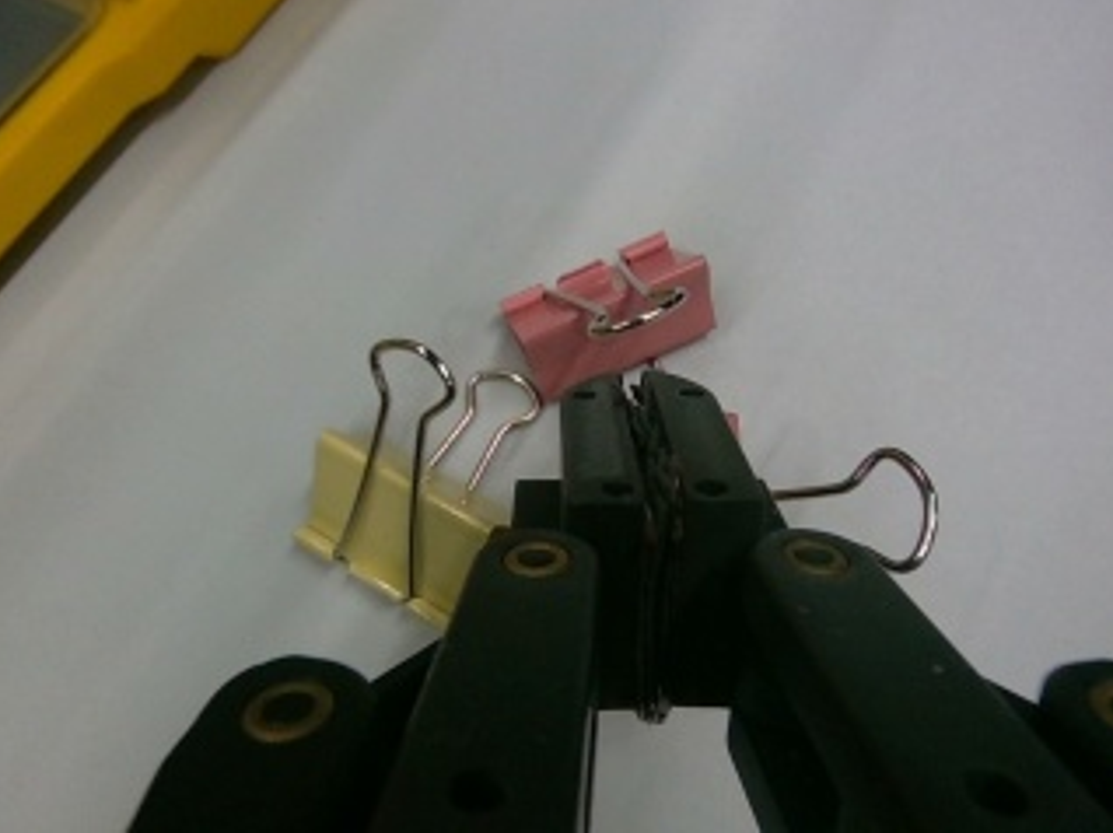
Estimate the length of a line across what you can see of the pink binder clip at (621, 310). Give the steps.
Actual span ≈ 4.1 cm
Edge pixels: (527, 350), (707, 274)
Span in pixels = √((707 - 527)² + (350 - 274)²) = 195 px
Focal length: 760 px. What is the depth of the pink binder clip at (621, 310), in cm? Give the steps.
Distance from the camera = focal length × actual span / span in pixels = 760 × 4.1 / 195 = 16.0 cm
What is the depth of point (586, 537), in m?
0.084
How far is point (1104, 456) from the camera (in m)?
0.155
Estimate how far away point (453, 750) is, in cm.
5.2
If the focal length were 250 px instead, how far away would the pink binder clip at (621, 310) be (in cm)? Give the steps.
Distance from the camera = focal length × actual span / span in pixels = 250 × 4.1 / 195 = 5.3 cm
